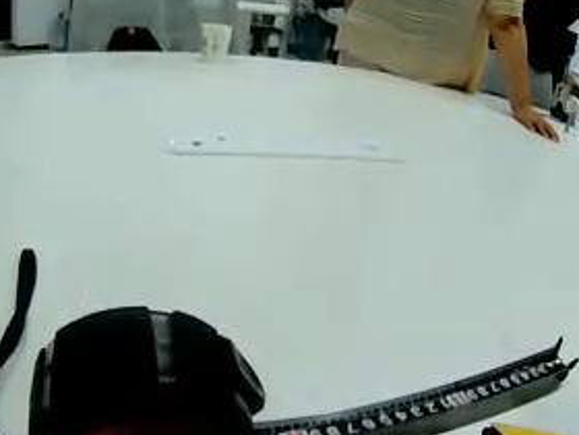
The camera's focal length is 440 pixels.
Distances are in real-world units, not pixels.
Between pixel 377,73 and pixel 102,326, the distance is 116cm.
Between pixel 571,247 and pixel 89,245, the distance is 53cm.
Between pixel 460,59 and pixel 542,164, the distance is 52cm.
